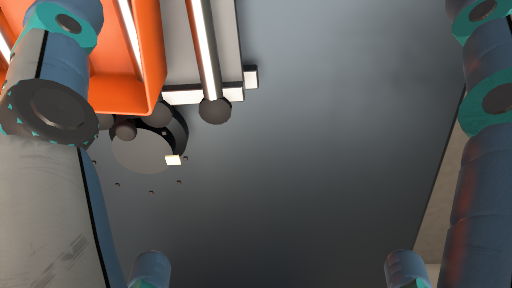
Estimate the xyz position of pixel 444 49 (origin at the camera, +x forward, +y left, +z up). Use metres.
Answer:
(0.496, -0.252, 0.126)

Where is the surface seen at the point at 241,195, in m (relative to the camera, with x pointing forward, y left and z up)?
(0.688, 0.027, -0.095)

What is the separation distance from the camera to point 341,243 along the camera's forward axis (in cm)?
77.7

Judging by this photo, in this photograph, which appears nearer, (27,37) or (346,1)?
(27,37)

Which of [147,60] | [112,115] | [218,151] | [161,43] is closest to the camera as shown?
[147,60]

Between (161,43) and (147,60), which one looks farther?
(161,43)

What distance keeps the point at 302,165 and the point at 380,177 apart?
14.1cm

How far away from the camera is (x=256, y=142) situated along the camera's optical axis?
0.606 meters

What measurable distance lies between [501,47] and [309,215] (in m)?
0.675

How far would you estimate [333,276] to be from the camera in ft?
2.817

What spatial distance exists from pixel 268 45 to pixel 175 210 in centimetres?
38.3

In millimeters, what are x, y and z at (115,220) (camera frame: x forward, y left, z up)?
(741, 281, -153)

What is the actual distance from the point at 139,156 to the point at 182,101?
125mm

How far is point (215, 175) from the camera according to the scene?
2.151 ft

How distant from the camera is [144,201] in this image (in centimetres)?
70.3

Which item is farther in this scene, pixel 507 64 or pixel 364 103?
pixel 364 103

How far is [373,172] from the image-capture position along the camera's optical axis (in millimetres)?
644

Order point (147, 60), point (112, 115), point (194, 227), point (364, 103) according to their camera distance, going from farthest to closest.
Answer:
point (194, 227)
point (364, 103)
point (112, 115)
point (147, 60)

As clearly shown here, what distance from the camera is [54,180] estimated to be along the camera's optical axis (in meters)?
0.053

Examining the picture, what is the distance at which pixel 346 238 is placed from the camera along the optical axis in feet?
2.512

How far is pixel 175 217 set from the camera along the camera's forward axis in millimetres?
732

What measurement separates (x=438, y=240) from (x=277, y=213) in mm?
1812

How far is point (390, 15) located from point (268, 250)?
53.1cm
